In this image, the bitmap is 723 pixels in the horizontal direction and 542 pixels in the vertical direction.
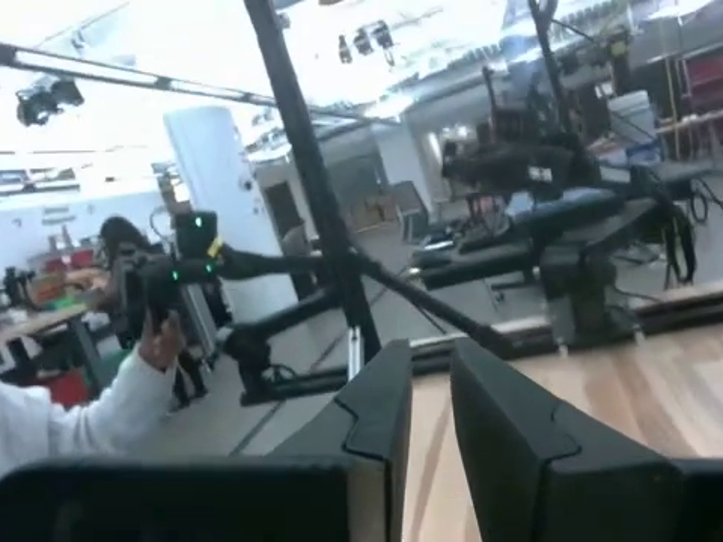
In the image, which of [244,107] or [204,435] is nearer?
[204,435]

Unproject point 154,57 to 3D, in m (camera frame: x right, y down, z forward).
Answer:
(-1.456, -1.505, 3.539)

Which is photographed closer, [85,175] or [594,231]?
[594,231]

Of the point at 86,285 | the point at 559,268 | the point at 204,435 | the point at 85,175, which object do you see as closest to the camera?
the point at 559,268

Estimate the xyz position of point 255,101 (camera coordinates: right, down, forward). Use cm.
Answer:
(-95.9, -154.3, 453.6)

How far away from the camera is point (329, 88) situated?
466.0cm

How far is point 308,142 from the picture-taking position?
787 millimetres

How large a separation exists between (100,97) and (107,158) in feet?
2.161

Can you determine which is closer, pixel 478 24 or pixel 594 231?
pixel 594 231

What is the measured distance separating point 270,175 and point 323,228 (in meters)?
3.874

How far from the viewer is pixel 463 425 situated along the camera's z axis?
9.4cm

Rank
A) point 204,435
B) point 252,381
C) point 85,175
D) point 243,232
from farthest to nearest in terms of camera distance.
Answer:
point 85,175 > point 243,232 > point 204,435 > point 252,381

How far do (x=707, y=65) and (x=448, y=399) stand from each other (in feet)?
15.204

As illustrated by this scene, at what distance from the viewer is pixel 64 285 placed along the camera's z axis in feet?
12.070

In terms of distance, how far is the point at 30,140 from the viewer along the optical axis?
4.330m

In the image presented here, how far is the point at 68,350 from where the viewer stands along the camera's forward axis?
3.409m

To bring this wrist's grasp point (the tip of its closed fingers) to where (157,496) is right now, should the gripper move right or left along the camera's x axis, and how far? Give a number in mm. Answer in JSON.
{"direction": "left", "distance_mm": 31}

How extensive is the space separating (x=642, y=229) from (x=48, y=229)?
483.3cm

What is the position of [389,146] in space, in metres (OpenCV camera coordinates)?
(0.270, -1.168, 4.631)

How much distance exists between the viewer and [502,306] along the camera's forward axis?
1272mm

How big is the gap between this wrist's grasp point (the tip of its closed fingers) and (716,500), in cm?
7.4

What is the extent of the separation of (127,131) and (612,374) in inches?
196.84

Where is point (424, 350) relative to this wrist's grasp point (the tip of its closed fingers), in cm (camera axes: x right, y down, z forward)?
(9.8, 12.3, 77.3)

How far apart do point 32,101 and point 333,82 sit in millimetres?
2518

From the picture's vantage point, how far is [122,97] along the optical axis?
4.288 metres

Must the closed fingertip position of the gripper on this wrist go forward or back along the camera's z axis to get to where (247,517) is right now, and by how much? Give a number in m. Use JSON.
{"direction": "back", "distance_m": 0.071}

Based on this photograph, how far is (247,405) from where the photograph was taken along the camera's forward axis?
0.930m
